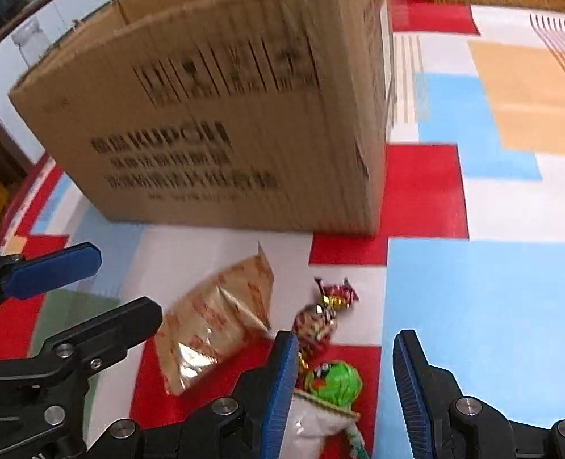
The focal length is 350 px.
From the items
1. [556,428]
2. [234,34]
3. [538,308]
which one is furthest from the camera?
[538,308]

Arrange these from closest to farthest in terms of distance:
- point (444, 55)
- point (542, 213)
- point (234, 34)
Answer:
point (234, 34)
point (542, 213)
point (444, 55)

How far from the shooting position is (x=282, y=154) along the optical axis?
16.1cm

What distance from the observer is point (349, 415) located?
0.433 feet

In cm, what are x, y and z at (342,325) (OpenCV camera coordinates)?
(3.2, 5.2, 18.2)

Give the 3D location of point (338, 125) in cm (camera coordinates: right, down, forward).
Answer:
(2.2, -4.3, 13.7)

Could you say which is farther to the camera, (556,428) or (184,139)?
(184,139)

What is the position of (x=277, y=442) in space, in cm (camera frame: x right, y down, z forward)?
(-0.3, 5.5, 8.0)

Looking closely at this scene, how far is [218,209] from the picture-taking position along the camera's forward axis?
0.221 metres

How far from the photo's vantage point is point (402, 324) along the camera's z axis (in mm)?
172

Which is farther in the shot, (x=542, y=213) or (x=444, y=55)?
(x=444, y=55)

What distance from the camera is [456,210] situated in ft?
0.658

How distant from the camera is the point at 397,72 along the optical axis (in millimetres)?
301

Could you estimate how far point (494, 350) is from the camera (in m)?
0.148

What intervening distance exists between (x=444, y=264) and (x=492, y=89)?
19.1cm

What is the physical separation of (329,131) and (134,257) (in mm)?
191

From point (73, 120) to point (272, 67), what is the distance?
13.5 centimetres

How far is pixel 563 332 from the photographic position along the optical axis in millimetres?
137

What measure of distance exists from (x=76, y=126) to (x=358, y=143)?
166mm

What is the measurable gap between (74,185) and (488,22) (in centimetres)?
54.5

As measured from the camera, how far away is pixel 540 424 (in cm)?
11.7

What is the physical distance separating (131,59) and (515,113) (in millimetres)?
280

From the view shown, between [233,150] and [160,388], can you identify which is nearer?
[233,150]
